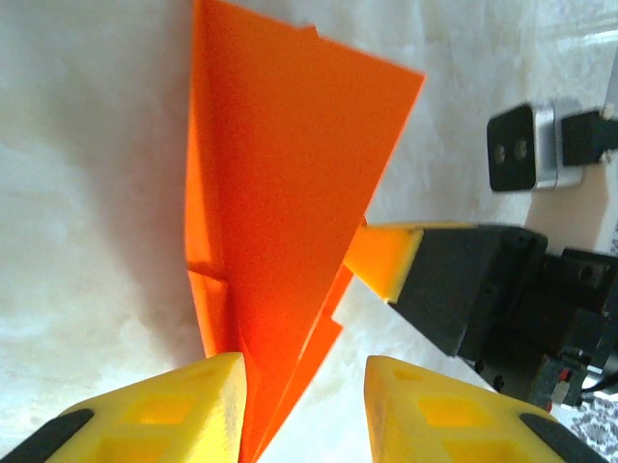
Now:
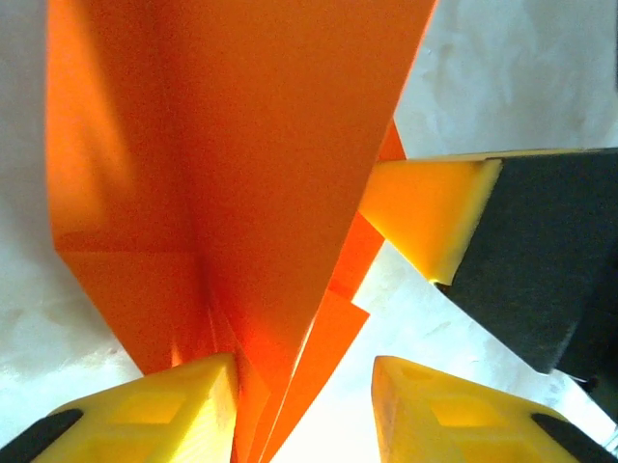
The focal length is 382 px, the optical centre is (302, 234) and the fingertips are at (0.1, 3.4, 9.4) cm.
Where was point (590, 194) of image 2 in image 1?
[472, 250]
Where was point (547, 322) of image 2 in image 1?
[451, 325]
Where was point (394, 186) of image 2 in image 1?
[363, 239]
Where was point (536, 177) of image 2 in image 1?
[442, 240]
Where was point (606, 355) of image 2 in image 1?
[485, 347]
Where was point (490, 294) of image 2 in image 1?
[419, 308]
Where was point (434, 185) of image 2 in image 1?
[385, 243]
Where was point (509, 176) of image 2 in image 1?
[427, 239]
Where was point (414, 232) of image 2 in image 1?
[374, 271]
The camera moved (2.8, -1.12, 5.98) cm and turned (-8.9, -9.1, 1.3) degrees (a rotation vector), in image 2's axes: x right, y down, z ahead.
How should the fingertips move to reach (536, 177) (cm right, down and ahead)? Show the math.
Match in image 1: (442, 240)
Lens distortion: small, but the parallax is too slight for a reliable depth
Depth by eye ≈ 8.6 cm
Right of the camera = (x - centre x) × depth / focal length = (536 - 302) × 8.6 / 382 = 5.3 cm
Down from the camera = (y - centre y) × depth / focal length = (177 - 234) × 8.6 / 382 = -1.3 cm
From the fingertips = (right, down, depth) - fingertips = (5.3, -1.3, 8.6) - (0.1, 3.4, 9.4) = (5.2, -4.7, -0.8) cm
Between the fingers? no
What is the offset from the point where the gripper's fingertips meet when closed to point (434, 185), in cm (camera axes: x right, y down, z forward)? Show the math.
Match in image 1: (385, 243)
Lens distortion: small
Corrected for the turn = (385, 243) rotated by (8.9, 9.1, -1.3) degrees = (452, 179)
Shift in x = 452 - 434 = 18 px
Pixels from centre = 452 - 302 = 150 px
Depth = (focal length × move right - pixels from centre × move ahead) / shift = (382 × 2.8 - 150 × 5.98) / 18 = (1069.6 - 897) / 18 = 172.6 / 18 = 9.6 cm
Right of the camera = (x - centre x) × depth / focal length = (434 - 302) × 9.6 / 382 = 3.3 cm
Down from the camera = (y - centre y) × depth / focal length = (185 - 234) × 9.6 / 382 = -1.2 cm
From the fingertips = (right, down, depth) - fingertips = (3.3, -1.2, 9.6) - (0.1, 3.4, 9.4) = (3.2, -4.6, 0.2) cm
Between the fingers? no
